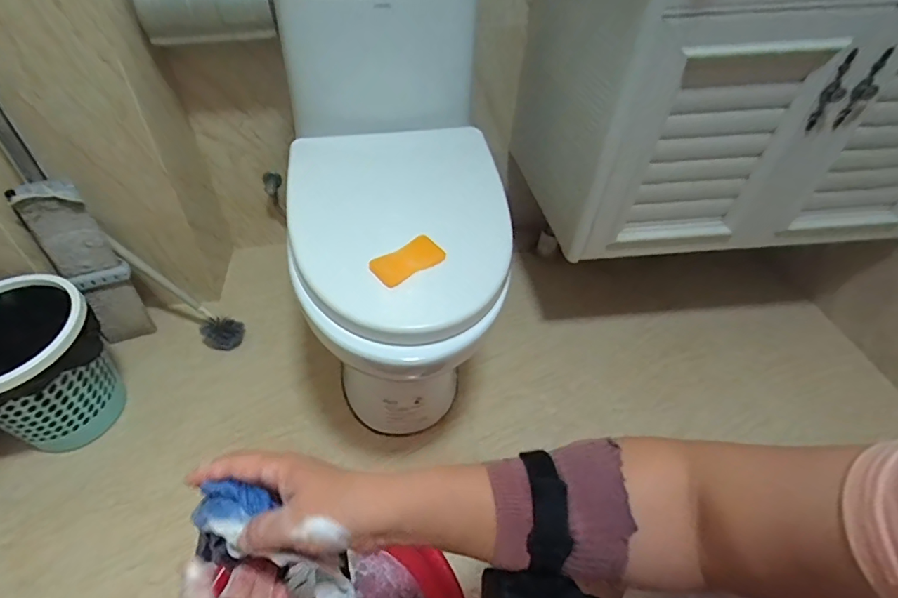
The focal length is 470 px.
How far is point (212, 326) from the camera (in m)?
1.028
